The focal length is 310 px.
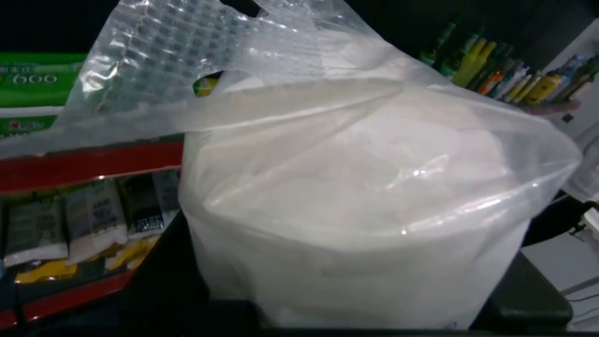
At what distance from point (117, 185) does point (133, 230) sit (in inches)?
4.71

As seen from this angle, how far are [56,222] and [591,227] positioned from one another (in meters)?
1.71

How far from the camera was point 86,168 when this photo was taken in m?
0.38

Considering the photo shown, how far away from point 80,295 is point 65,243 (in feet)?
0.37

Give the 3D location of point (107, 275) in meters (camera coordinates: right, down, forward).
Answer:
(-0.410, 0.228, 0.666)

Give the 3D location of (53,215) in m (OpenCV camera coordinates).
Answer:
(-0.514, 0.096, 0.652)

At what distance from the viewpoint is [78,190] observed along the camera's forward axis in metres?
0.68

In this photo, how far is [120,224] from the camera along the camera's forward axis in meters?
0.66

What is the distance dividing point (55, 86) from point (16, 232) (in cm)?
48.2

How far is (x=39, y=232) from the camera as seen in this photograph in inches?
24.69

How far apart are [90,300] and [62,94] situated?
52.9 cm

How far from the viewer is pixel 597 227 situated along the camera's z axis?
1139mm

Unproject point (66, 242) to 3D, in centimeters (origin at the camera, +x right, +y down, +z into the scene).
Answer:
(-48.1, 15.2, 64.5)

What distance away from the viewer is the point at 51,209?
2.150ft

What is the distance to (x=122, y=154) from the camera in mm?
396

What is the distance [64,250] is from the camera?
2.071ft

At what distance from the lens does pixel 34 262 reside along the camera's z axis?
61.4 cm
